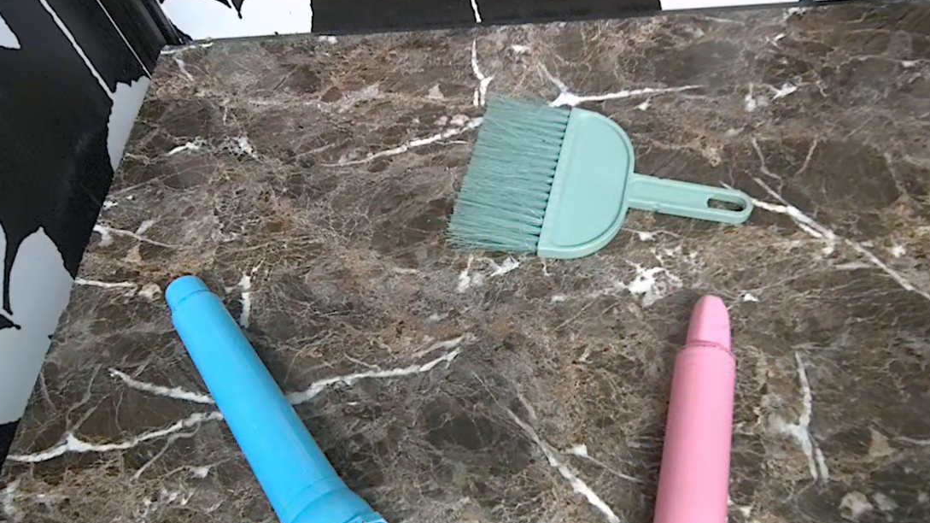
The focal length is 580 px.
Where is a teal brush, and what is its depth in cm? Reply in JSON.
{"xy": [553, 182], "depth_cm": 39.9}
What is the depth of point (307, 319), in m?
0.378
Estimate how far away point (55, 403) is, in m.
0.365
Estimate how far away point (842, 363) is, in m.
0.335
